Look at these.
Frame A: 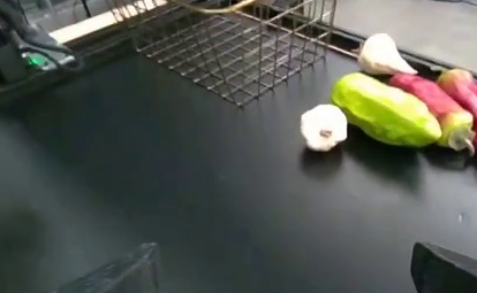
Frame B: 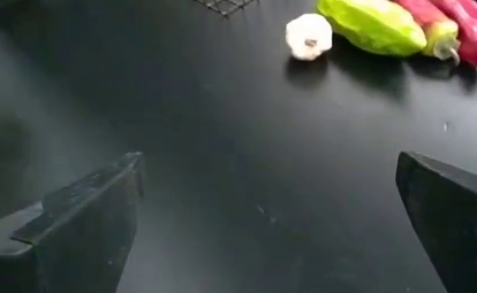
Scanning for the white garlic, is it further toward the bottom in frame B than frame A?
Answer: no
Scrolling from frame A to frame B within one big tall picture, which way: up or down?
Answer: down
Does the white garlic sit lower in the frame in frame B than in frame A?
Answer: no
